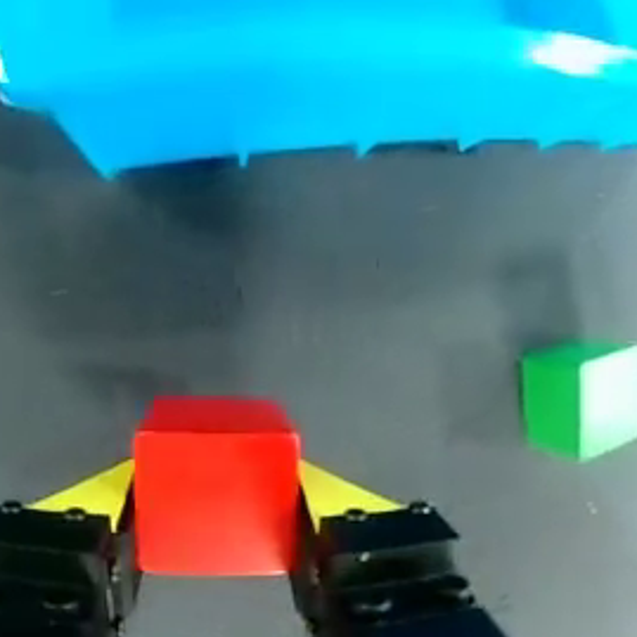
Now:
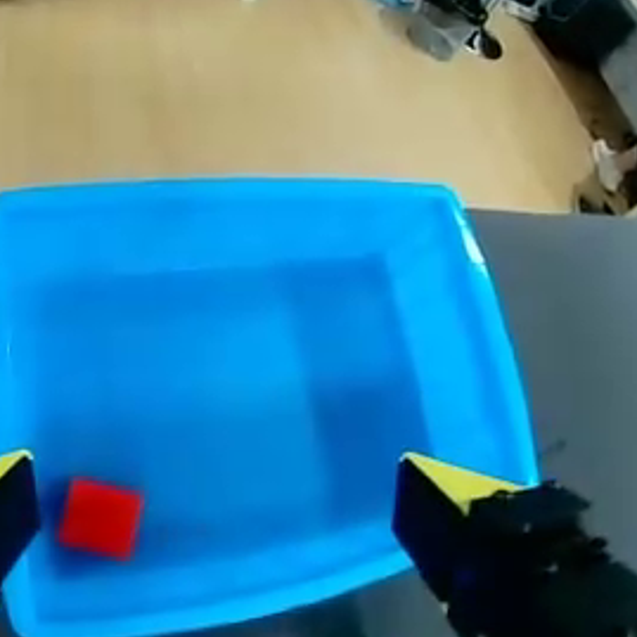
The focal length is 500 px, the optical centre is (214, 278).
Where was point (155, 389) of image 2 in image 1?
out of view
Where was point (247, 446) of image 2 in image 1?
out of view
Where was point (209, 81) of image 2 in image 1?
out of view
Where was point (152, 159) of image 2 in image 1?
out of view
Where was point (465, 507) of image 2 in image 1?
on the gripper
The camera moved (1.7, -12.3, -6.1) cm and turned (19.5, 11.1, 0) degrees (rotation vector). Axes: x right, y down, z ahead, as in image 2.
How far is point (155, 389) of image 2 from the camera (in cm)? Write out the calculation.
Same point in image 1: out of view, so can't triangulate
Depth by eye ~ 23.2 cm
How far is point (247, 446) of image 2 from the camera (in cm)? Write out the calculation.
Same point in image 1: out of view, so can't triangulate
Depth by eye ~ 23.1 cm
